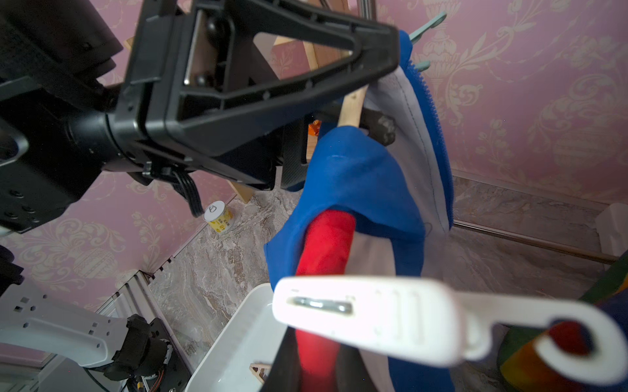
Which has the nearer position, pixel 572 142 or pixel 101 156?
pixel 101 156

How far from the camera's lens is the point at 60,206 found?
14.4cm

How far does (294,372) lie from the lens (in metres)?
0.06

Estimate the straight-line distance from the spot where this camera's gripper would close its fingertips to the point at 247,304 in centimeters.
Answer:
44.1

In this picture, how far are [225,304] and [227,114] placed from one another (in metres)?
0.58

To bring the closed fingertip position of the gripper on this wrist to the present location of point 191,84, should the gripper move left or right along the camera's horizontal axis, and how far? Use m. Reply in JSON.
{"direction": "left", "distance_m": 0.044}

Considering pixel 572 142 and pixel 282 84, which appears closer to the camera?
pixel 282 84

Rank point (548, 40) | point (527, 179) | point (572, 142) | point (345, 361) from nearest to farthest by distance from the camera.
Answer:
point (345, 361), point (548, 40), point (572, 142), point (527, 179)

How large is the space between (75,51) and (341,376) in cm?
18.1

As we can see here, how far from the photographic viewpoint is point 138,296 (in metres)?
0.65

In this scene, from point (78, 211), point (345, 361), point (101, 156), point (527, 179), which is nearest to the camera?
point (345, 361)

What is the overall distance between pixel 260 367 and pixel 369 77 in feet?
1.68

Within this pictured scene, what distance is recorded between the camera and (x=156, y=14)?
0.282 feet

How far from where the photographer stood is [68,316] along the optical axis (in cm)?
34.6

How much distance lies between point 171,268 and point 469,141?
901 mm

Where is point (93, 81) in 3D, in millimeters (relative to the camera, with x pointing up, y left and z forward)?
(59, 126, 125)

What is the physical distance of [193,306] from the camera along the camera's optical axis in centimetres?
57.0

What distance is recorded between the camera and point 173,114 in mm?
75

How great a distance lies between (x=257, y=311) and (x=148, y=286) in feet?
1.32

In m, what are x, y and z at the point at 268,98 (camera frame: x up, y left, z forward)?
(0.031, 0.016, 0.077)

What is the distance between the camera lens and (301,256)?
7.7 centimetres

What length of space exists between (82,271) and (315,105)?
2.802 ft

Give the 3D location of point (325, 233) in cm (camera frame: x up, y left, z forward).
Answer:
(-1.3, -0.4, 7.5)

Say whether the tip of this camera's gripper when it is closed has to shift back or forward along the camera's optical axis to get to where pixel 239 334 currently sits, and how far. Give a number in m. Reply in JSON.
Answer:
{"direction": "forward", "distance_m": 0.373}

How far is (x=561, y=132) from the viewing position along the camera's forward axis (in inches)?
16.92

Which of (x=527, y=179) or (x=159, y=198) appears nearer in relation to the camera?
(x=527, y=179)

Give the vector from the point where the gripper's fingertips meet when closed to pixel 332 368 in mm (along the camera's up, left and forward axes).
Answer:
(6, -4, -35)
